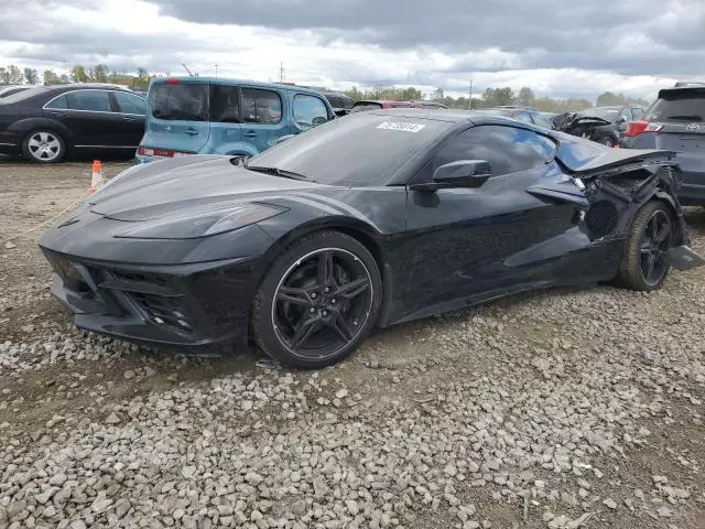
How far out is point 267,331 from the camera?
2.71 metres

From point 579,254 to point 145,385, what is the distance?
114 inches

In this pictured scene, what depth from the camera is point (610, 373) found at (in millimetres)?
3217

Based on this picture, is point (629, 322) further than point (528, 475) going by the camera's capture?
Yes

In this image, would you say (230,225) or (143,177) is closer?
(230,225)

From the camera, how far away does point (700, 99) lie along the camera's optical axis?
6250 mm

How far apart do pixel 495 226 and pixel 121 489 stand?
7.90ft

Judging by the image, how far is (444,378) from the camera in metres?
3.01

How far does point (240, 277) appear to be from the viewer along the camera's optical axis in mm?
2574

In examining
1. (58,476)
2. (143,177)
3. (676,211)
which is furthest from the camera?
(676,211)

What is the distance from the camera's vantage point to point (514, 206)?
3.60m

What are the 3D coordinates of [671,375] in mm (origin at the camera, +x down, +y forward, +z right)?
(612, 3248, 1762)

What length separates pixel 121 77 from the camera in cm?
4297

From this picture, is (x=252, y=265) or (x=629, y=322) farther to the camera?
(x=629, y=322)

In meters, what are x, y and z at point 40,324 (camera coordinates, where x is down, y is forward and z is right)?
(0.33, 3.25, -1.72)

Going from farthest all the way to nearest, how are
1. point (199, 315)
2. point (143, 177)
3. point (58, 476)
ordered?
point (143, 177), point (199, 315), point (58, 476)

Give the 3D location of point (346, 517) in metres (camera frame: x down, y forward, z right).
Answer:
(0.88, 2.05, -0.02)

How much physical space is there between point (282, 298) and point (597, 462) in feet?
5.02

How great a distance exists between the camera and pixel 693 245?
244 inches

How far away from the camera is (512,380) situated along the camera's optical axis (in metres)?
3.05

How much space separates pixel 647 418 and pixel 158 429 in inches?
88.2

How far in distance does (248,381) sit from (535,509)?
1.36 m

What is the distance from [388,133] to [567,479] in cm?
220
